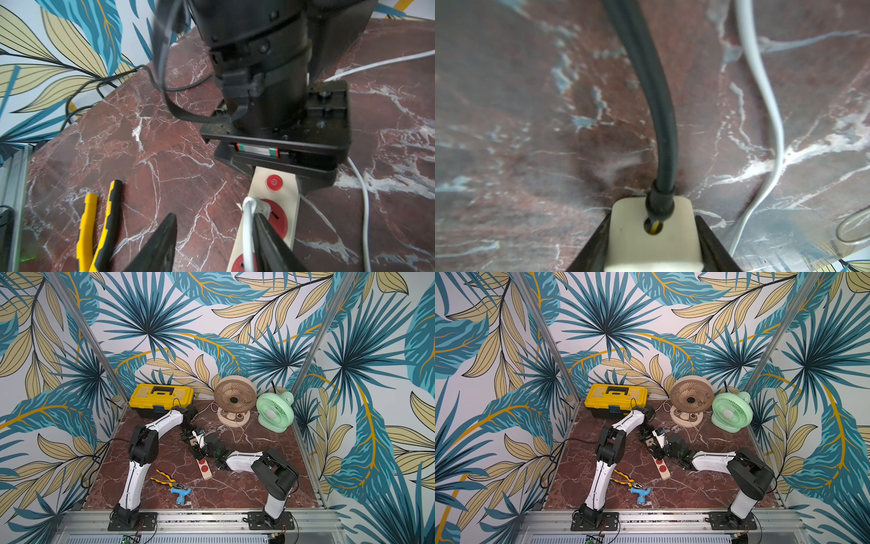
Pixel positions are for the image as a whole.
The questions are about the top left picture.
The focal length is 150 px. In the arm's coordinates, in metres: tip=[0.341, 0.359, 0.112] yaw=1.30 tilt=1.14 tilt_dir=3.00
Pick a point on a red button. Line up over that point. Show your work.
Red button: at (274, 182)
Spot straight below the gripper: (234, 235)
Offset right in the picture ≈ 0.046 m
Offset up in the picture ≈ 0.043 m
Picture right, in the arm's axes = (cos(yaw), sin(yaw)) = (cos(1.30), sin(1.30)) = (0.267, 0.964)
Picture up, in the arm's axes = (-sin(yaw), cos(yaw)) = (-0.964, 0.267)
Move = offset right * picture right + offset up * picture up = 0.046 * (0.267, 0.964) + 0.043 * (-0.964, 0.267) = (-0.029, 0.056) m
New position = tip + move = (0.341, 0.359) + (-0.029, 0.056) = (0.312, 0.415) m
Distance to move = sqrt((-0.029)^2 + 0.056^2) = 0.063 m
Lined up before the move (within 0.02 m)? 0.063 >= 0.02, so no
